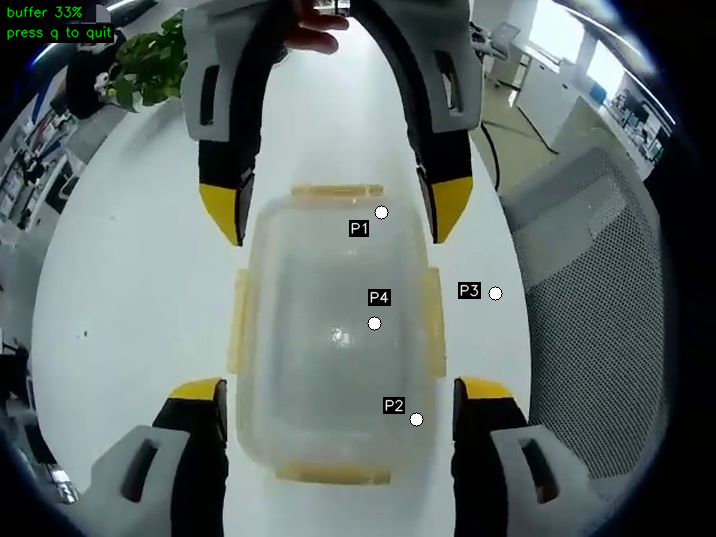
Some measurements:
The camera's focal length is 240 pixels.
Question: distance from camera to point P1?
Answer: 24 centimetres

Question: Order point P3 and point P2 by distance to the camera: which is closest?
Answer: Point P2

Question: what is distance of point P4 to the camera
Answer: 20 centimetres

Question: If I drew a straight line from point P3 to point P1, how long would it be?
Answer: 15 centimetres

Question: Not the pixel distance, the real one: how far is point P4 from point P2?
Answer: 9 centimetres

